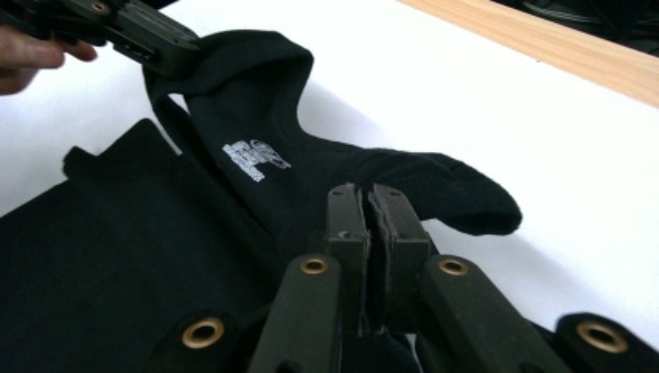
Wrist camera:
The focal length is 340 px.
Find how much deeper the spot at pixel (496, 20) is than the spot at pixel (252, 243) in this image. No need to be exact. Tell me briefly.

Estimated 15 centimetres.

Find how much deeper the spot at pixel (375, 132) is than the spot at pixel (201, 218) in this image. No need to be exact. Tell me briefly.

Estimated 4 centimetres.

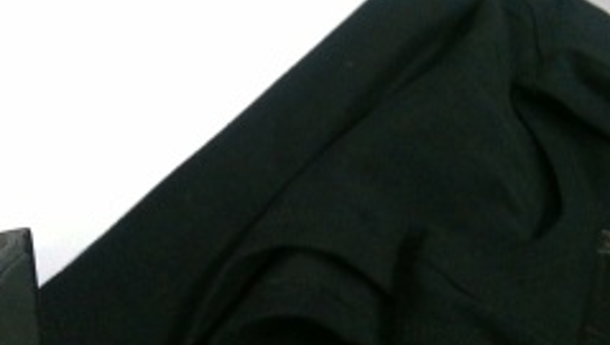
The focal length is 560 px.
Find how much deeper the spot at pixel (496, 218) is than the spot at pixel (544, 336) in this image. No need to be exact. Tell me briefly.

Estimated 4 centimetres.

Find how much deeper the spot at pixel (123, 8) is than the spot at pixel (335, 274) in this image. No need to be exact. Tell me briefly.

Estimated 8 centimetres.

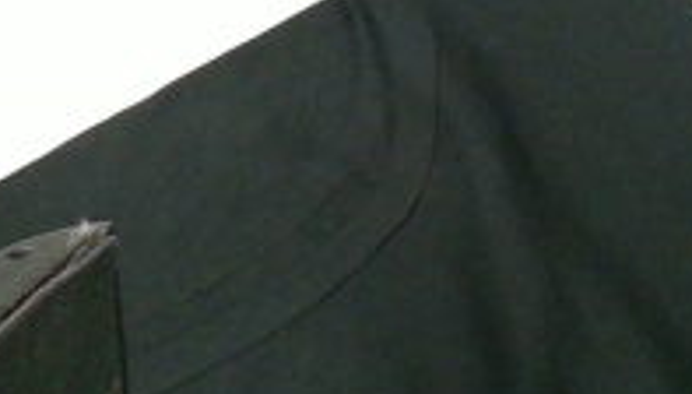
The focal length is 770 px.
Find how much deeper the spot at pixel (201, 142) is than the spot at pixel (490, 332) in this image. No need to be exact. Tell me briefly.

Estimated 6 centimetres.

Find how much deeper the spot at pixel (26, 153) is than the spot at pixel (377, 311) in this image. No need to be exact. Tell me briefly.

Estimated 6 centimetres.

